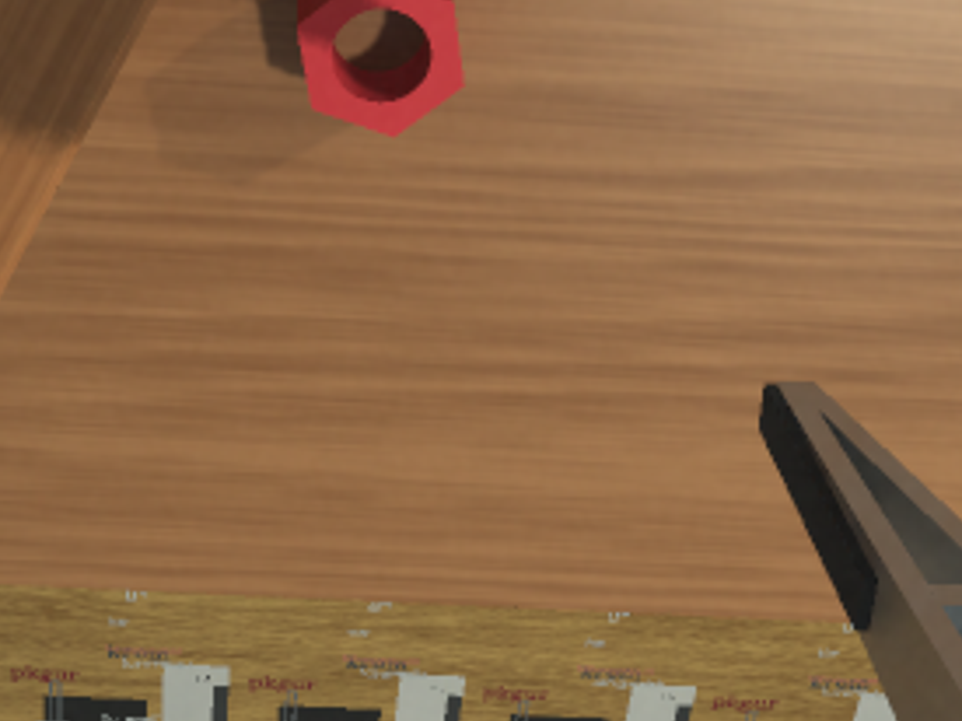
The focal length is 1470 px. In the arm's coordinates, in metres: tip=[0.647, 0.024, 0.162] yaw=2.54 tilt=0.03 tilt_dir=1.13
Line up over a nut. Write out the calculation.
Nut: at (397, 85)
Going straight down, the gripper lands at: (250, 88)
Gap right in the image ~ 0.019 m
Gap up in the image ~ 0.003 m
Image right, in the arm's axes = (cos(yaw), sin(yaw)) = (cos(2.54), sin(2.54)) = (-0.824, 0.566)
Image up, in the arm's axes = (-sin(yaw), cos(yaw)) = (-0.566, -0.824)
Move = gap right * image right + gap up * image up = 0.019 * (-0.824, 0.566) + 0.003 * (-0.566, -0.824) = (-0.017, 0.008) m
Goal = tip + move = (0.647, 0.024) + (-0.017, 0.008) = (0.630, 0.032) m
Distance to move = sqrt((-0.017)**2 + 0.008**2) = 0.019 m
Lined up before moving (within 0.02 m)? 0.019 < 0.02, so yes
